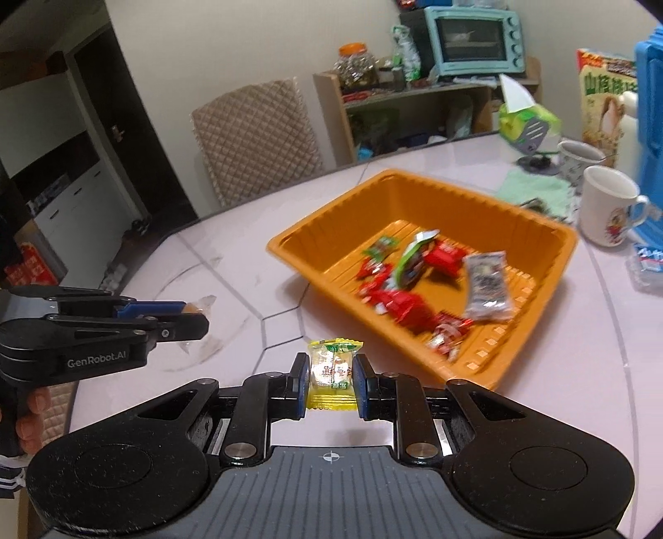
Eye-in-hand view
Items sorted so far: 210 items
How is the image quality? Clear and fairly well lit
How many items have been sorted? 210 items have been sorted so far.
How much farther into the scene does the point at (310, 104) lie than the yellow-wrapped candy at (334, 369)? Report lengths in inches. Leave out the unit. 42.0
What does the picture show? A black gripper holds a small yellow-wrapped item in front of an orange basket of wrapped snacks on a white table, with a second gripper at the left.
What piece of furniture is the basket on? Table
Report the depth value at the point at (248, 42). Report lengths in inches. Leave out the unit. 37.9
